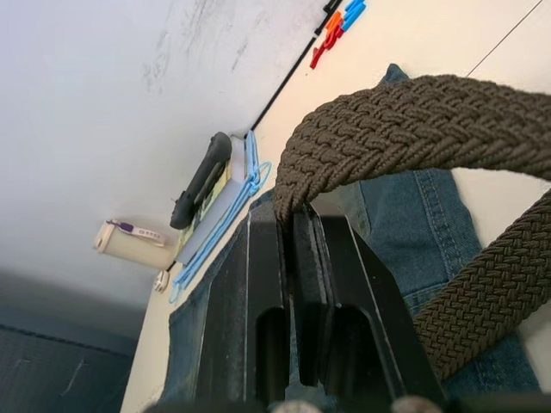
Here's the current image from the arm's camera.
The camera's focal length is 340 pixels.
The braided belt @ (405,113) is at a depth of 7 cm.
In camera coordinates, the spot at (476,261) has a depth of 16 cm.
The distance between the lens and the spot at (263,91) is 67 cm.
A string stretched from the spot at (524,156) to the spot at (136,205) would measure 83 cm.
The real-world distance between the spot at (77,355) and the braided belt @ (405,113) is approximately 115 cm.
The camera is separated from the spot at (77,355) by 95 cm.
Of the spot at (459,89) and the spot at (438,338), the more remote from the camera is the spot at (438,338).
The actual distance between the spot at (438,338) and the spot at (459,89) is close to 13 cm.
